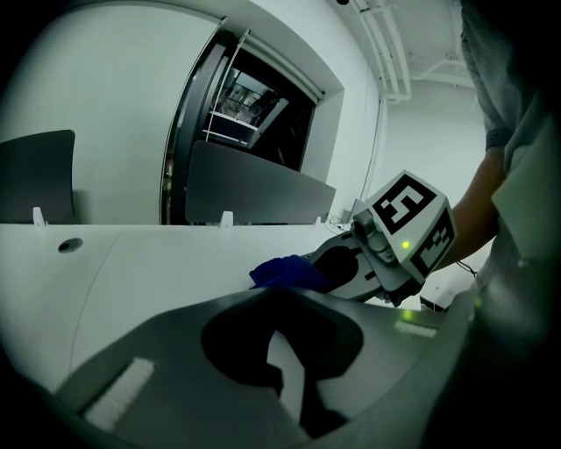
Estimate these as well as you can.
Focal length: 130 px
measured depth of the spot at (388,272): 10.4 cm
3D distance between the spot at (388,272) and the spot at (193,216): 45.2 cm
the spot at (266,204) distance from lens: 51.5 cm
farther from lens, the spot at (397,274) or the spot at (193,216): The spot at (193,216)
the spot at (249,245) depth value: 36.8 cm
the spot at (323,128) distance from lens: 81.3 cm
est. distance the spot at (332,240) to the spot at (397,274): 10.3 cm
